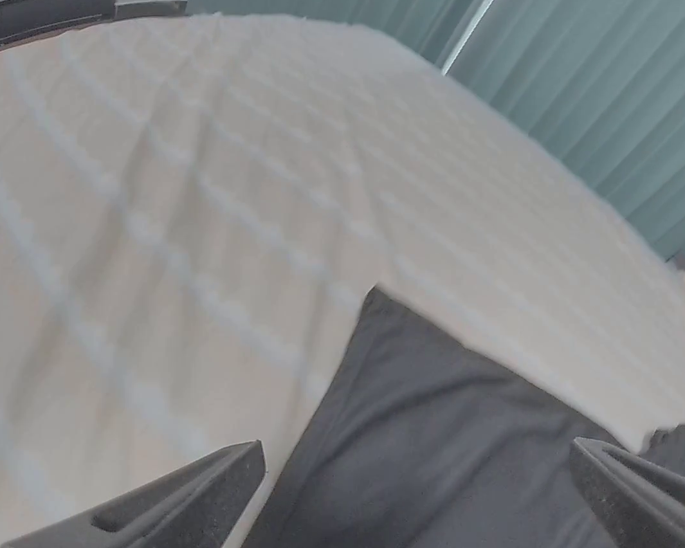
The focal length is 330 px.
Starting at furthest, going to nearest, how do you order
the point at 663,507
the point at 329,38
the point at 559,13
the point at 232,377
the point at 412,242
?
1. the point at 559,13
2. the point at 329,38
3. the point at 412,242
4. the point at 232,377
5. the point at 663,507

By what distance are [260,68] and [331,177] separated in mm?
272

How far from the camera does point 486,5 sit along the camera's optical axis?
1013mm

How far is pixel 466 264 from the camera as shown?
36.2 centimetres

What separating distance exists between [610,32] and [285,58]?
123.3 centimetres

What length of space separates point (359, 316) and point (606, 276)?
1.866 ft

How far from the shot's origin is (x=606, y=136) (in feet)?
3.45

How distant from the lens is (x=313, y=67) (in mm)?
564

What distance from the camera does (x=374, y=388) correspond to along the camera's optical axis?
22.1cm

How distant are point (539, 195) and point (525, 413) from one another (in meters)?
0.55

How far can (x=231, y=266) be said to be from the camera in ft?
0.82

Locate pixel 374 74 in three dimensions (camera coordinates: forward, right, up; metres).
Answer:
(0.667, 0.054, 0.432)

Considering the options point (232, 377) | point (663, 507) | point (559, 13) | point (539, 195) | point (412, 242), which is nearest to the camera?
point (663, 507)

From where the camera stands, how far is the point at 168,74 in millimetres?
381

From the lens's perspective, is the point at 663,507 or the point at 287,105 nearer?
the point at 663,507

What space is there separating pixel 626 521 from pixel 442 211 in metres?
0.40

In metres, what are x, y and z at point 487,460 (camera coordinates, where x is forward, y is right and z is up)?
(0.211, 0.102, -0.140)

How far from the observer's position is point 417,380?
0.24 meters

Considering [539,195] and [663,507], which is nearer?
[663,507]

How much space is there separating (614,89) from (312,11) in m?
1.37

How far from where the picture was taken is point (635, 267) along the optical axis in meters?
0.66

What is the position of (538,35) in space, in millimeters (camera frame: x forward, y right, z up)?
(983, 706, 946)
